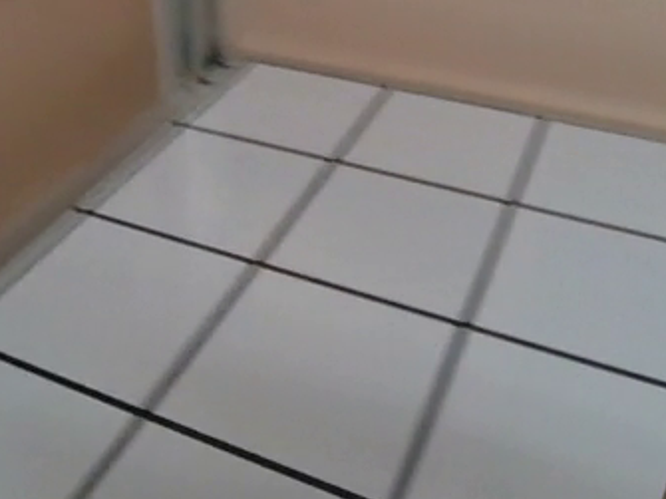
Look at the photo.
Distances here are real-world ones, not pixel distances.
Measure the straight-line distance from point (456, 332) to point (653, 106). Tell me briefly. It comes to 0.256 metres.
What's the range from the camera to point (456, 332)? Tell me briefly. Approximately 0.344 metres.
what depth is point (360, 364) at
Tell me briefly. About 0.327 metres from the camera.
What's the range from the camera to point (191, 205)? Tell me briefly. Its depth is about 0.409 metres.
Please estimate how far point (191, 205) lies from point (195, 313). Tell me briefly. Best guess: 0.082 metres.
